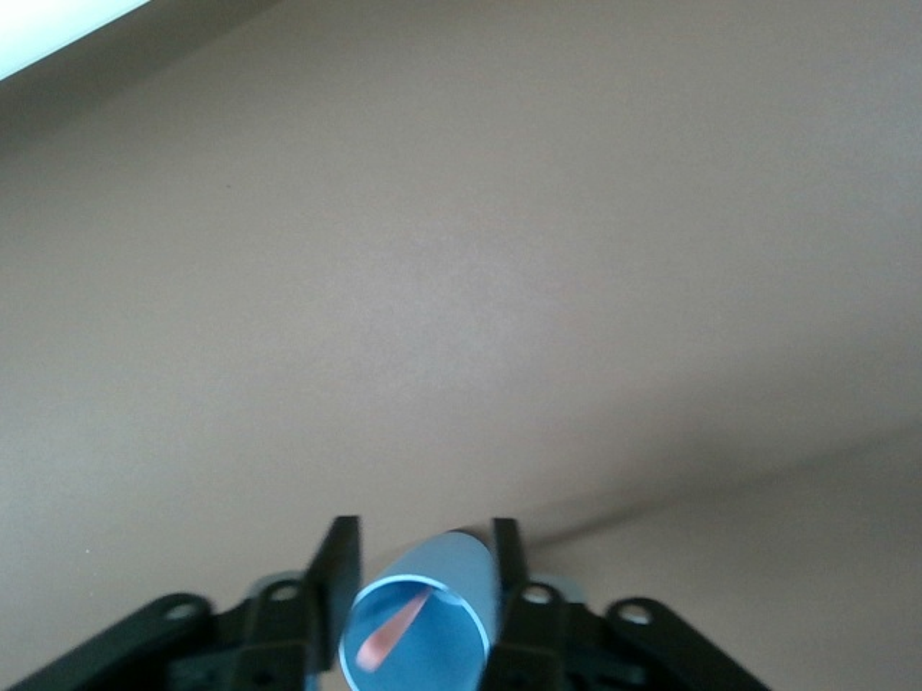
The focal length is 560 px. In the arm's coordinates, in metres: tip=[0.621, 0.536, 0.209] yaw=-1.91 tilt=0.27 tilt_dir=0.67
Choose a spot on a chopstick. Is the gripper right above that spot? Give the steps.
Chopstick: at (388, 634)
Spot straight below the gripper: (519, 445)
Error right in the picture ≈ -0.056 m
Error up in the picture ≈ -0.084 m
Picture right, in the arm's axes = (cos(yaw), sin(yaw)) = (cos(-1.91), sin(-1.91)) = (-0.333, -0.943)
Picture up, in the arm's axes = (-sin(yaw), cos(yaw)) = (0.943, -0.333)
Move = error right × picture right + error up × picture up = -0.056 × (-0.333, -0.943) + (-0.084) × (0.943, -0.333) = (-0.061, 0.081) m
Goal = tip + move = (0.621, 0.536) + (-0.061, 0.081) = (0.560, 0.617) m
Length of the move = √((-0.061)² + 0.081²) = 0.101 m
Lined up (within 0.02 m)? 0.101 ≥ 0.02, so no
